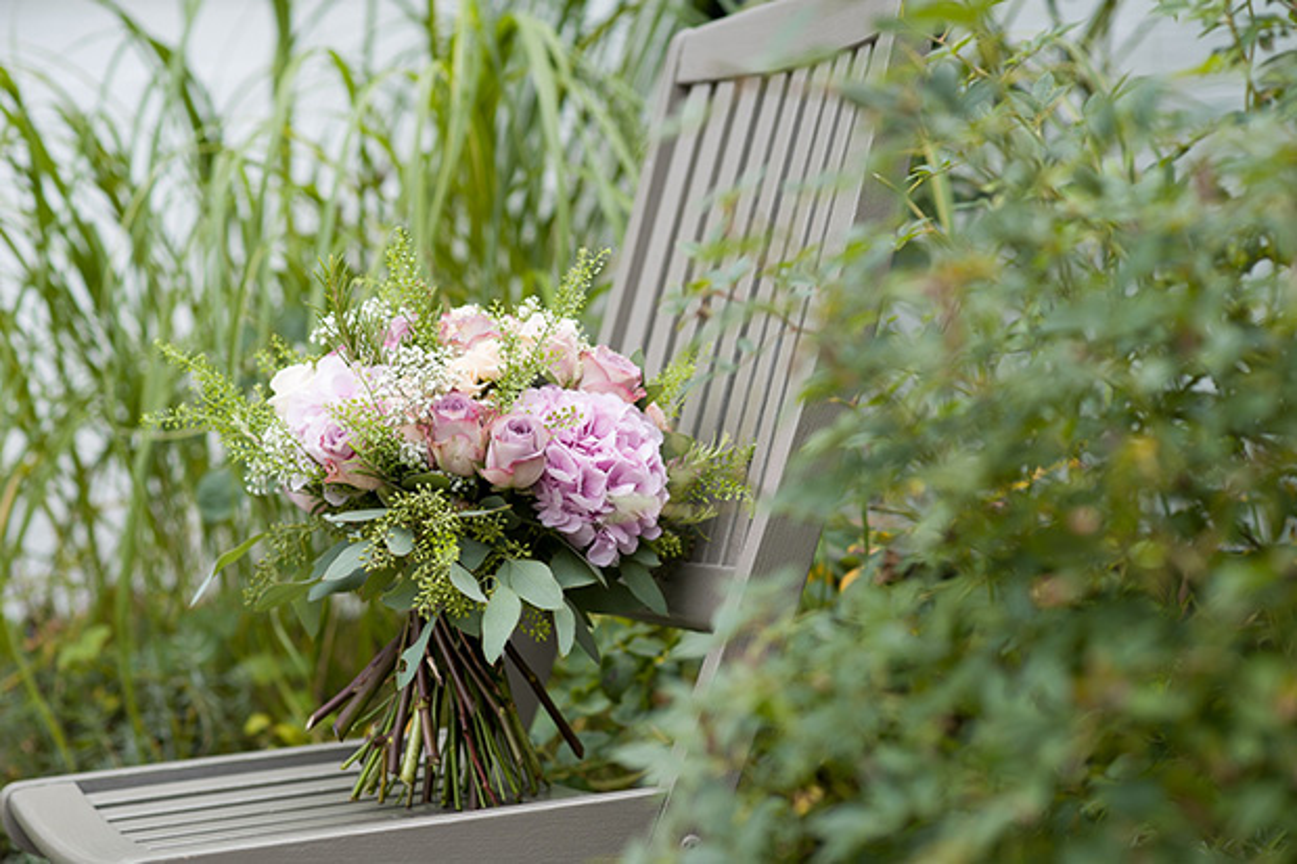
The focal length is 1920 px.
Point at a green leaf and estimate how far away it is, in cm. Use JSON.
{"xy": [498, 622], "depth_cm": 134.6}
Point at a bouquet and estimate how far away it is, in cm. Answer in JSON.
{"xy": [459, 505], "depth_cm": 139.9}
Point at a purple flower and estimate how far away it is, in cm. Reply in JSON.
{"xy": [597, 471], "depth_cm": 138.0}
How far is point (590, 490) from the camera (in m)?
1.389
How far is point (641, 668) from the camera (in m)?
1.941
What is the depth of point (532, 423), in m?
1.381
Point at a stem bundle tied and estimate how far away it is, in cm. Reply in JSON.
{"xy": [442, 722], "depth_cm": 152.5}
